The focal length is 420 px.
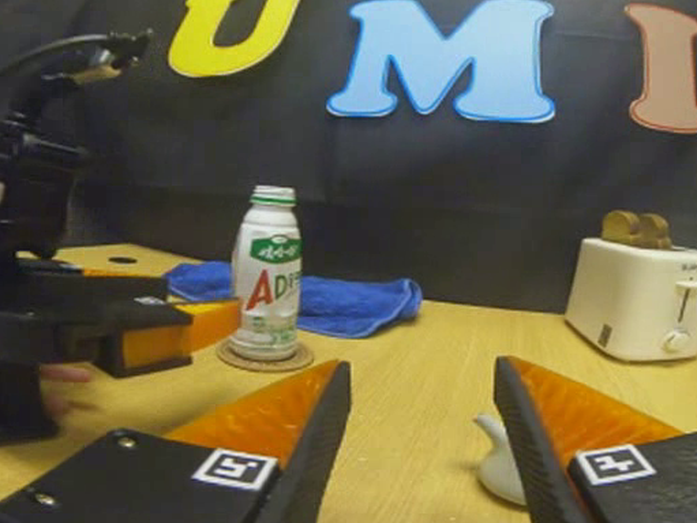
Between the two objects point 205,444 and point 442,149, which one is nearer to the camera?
point 205,444

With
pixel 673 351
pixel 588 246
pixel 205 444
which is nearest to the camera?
pixel 205 444

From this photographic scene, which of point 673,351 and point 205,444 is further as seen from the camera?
point 673,351

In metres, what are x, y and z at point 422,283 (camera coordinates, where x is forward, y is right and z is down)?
(0.652, 0.116, 0.040)

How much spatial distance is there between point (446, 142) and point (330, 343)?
0.388 m

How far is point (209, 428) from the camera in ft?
0.329

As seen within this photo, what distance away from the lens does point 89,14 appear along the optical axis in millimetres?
591

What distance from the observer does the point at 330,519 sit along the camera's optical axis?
0.559ft

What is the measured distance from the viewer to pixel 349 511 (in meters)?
0.179

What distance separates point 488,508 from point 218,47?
89.9cm

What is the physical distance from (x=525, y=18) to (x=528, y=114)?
0.681 ft

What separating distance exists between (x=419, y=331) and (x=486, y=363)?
112 mm

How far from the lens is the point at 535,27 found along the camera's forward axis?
528mm

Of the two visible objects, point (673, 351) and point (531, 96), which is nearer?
point (673, 351)

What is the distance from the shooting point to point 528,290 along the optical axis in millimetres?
605

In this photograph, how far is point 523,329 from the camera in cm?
52.5

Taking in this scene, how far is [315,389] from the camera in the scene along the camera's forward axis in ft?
0.422

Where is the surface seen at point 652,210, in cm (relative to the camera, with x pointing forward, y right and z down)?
(52.0, 48.3, -8.2)

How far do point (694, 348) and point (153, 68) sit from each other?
107.8 cm

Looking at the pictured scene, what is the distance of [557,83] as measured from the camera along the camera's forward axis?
1.759ft

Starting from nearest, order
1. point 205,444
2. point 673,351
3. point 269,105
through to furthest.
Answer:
1. point 205,444
2. point 673,351
3. point 269,105

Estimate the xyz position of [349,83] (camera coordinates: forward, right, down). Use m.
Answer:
(0.637, -0.004, -0.336)

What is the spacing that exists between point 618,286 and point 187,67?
2.872 feet
